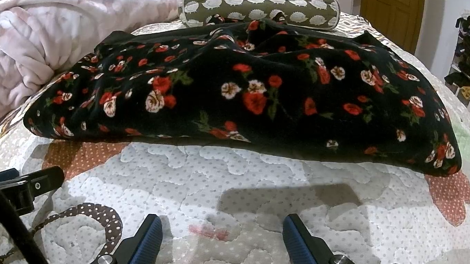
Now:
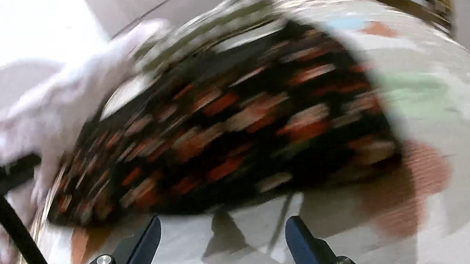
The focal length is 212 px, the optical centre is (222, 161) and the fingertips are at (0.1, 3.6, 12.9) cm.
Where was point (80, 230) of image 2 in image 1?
[59, 143]
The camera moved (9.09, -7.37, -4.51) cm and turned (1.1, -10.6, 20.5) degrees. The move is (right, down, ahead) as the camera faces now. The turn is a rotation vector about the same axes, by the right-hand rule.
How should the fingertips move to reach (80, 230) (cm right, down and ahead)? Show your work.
Match in image 1: (59, 143)
Lens distortion: too large to triangulate
Depth: about 26.0 cm
Right of the camera: about -21.8 cm
Down from the camera: about 10.6 cm
From the fingertips = (right, down, depth) - fingertips = (-21.8, 10.6, 26.0) - (0.1, 3.6, 12.9) = (-21.9, 7.0, 13.1) cm
Between the fingers? no
